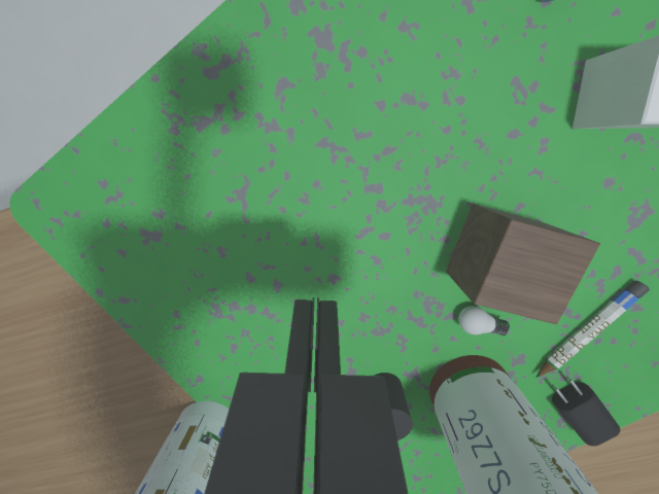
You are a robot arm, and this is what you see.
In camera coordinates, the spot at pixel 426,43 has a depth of 201 mm.
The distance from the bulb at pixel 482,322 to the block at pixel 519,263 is 66 mm.
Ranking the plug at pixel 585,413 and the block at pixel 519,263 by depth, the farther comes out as the plug.
